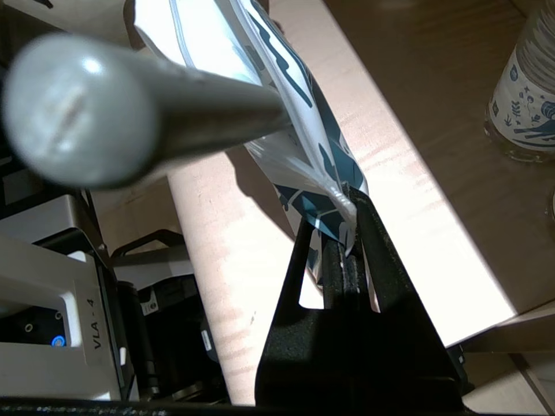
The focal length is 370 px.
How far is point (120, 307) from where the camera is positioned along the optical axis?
553 millimetres

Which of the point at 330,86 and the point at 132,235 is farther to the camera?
the point at 132,235

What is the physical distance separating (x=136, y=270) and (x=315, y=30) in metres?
0.763

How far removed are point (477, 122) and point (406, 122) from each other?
2.29 inches

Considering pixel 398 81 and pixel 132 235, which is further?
pixel 132 235

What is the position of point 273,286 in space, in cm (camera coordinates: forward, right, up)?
(29.0, -0.3, -6.1)

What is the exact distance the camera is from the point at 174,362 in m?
0.878

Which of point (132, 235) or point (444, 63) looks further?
point (132, 235)

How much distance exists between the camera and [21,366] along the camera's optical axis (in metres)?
0.334

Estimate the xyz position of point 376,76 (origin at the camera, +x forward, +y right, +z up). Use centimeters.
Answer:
(33.5, 9.1, 12.0)

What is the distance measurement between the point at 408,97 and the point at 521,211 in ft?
0.432

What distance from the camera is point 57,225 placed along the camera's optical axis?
52.5 centimetres

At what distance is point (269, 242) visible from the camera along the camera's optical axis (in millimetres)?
302

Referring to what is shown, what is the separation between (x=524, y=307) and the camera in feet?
0.805

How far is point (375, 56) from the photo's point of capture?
0.345 metres

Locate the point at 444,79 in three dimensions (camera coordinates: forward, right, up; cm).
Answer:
(31.8, 14.8, 11.3)

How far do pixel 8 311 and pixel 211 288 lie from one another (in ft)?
1.144

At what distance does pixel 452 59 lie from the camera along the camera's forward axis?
32.4 cm

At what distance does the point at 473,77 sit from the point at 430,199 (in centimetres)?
12.1

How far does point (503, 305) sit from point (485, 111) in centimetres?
15.7

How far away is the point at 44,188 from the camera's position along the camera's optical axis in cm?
56.1
